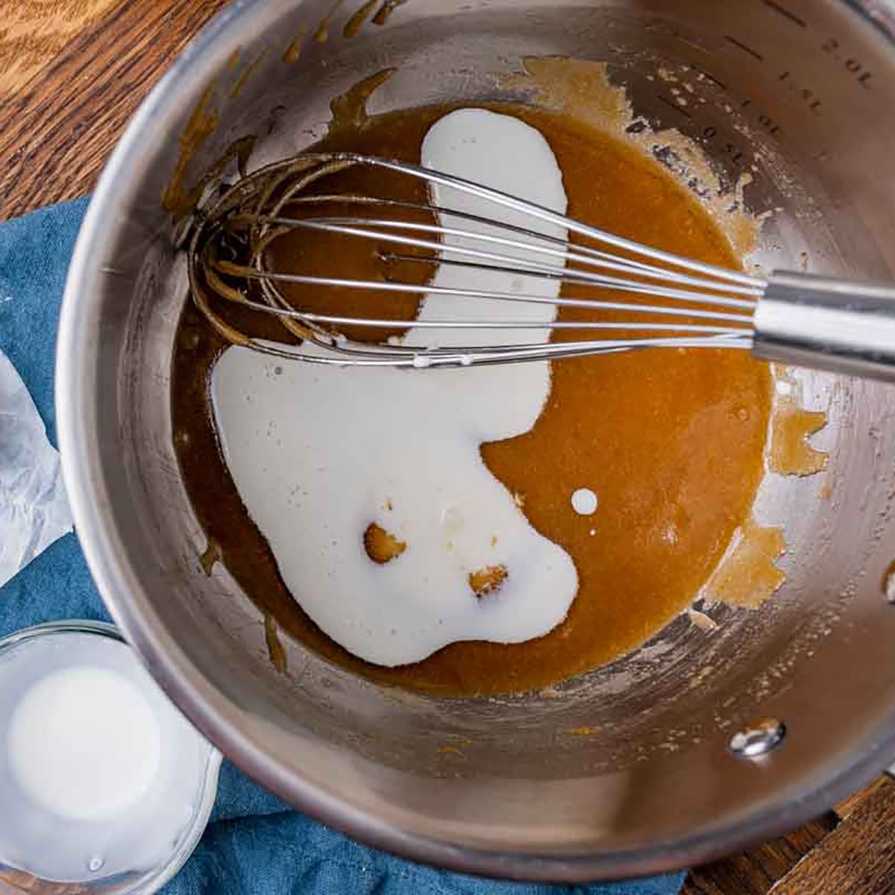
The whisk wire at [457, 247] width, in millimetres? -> 46 mm.
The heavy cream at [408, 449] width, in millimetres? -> 104 mm.
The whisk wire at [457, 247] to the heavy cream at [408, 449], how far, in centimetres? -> 5.8 cm.
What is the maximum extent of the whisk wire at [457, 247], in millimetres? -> 142 mm.
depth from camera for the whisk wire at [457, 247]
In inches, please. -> 18.5 in.
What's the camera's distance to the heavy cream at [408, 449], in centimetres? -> 49.1 cm.
